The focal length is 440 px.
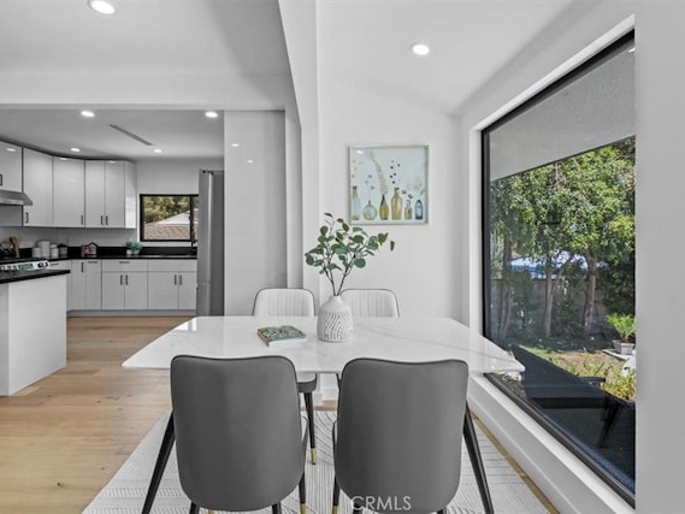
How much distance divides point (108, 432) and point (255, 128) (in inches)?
95.5

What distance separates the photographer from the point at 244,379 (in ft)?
4.56

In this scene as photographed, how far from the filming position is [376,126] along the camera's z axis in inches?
136

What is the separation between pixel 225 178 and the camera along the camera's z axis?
11.6ft

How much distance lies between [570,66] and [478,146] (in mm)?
1257

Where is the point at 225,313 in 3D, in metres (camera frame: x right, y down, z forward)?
(-0.96, 0.47, 3.62)

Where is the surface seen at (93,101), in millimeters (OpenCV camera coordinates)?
(-1913, -1192, 3351)

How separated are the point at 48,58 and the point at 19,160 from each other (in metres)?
3.27

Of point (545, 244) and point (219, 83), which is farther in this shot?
point (219, 83)

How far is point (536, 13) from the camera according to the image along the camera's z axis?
6.73ft

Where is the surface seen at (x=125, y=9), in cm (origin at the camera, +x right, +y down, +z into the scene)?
(-121, -138, 244)

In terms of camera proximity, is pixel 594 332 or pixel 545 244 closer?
pixel 594 332

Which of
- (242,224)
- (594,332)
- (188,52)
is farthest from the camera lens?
(242,224)

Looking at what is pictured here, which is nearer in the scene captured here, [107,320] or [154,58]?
[154,58]

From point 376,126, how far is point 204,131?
2.52m

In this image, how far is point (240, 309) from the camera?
3.62 meters

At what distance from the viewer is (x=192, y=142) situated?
5.67 meters

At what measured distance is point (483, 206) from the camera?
10.9 feet

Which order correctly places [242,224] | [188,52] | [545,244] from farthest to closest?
[242,224], [188,52], [545,244]

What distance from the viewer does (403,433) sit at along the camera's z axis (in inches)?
55.4

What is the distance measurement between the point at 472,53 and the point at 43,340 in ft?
13.2

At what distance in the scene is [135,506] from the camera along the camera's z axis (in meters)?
2.00

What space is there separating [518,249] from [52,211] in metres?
6.24
